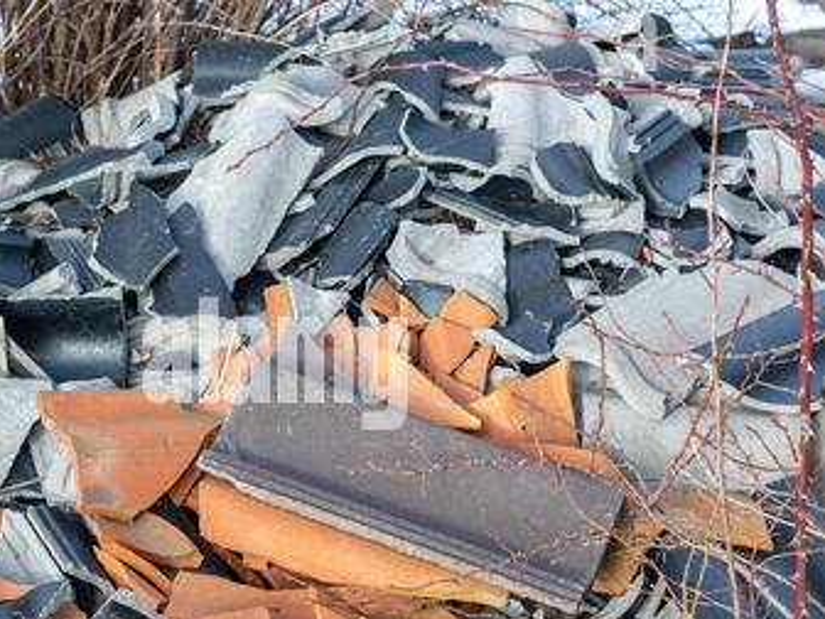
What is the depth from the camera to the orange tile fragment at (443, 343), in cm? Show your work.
Edges: (437, 317), (437, 375)
Real size parallel to the image plane: about 18.1 cm
Size in the image = 375 - 317 = 58 px
Focal length: about 1170 px
Distance = focal length * real size / size in the image = 1170 * 18.1 / 58 = 365.1 cm
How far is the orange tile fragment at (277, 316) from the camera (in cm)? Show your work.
Edges: (267, 287), (274, 343)
Real size parallel to the image plane: about 17.9 cm
Size in the image = sqrt((274 - 267)^2 + (343 - 287)^2) = 56 px
Distance = focal length * real size / size in the image = 1170 * 17.9 / 56 = 374.0 cm
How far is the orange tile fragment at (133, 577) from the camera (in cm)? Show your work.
Edges: (94, 553), (166, 602)
Real size parallel to the image plane: about 22.8 cm
Size in the image = sqrt((166 - 94)^2 + (602 - 553)^2) = 87 px
Distance = focal length * real size / size in the image = 1170 * 22.8 / 87 = 306.6 cm
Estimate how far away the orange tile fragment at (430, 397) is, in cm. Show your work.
Edges: (373, 359), (481, 429)
Real size parallel to the image plane: about 37.4 cm
Size in the image = sqrt((481 - 373)^2 + (429 - 359)^2) = 129 px
Distance = focal length * real size / size in the image = 1170 * 37.4 / 129 = 339.2 cm
